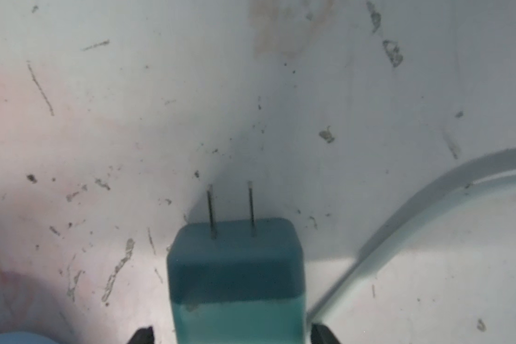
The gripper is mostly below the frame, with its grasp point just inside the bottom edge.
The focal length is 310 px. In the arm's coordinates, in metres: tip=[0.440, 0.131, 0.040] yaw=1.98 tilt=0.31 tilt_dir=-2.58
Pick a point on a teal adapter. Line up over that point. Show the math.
Teal adapter: at (237, 307)
Where the gripper would land: (226, 339)
Error right in the picture ≈ 0.003 m
Error up in the picture ≈ 0.010 m
Picture right, in the arm's axes = (cos(yaw), sin(yaw)) = (cos(1.98), sin(1.98)) = (-0.398, 0.917)
Picture up, in the arm's axes = (-sin(yaw), cos(yaw)) = (-0.917, -0.398)
Move = error right × picture right + error up × picture up = 0.003 × (-0.398, 0.917) + 0.010 × (-0.917, -0.398) = (-0.010, -0.001) m
New position = tip + move = (0.440, 0.131) + (-0.010, -0.001) = (0.430, 0.130) m
Distance to move = √((-0.010)² + (-0.001)²) = 0.010 m
Lined up before the move (within 0.02 m)? 0.010 < 0.02, so yes
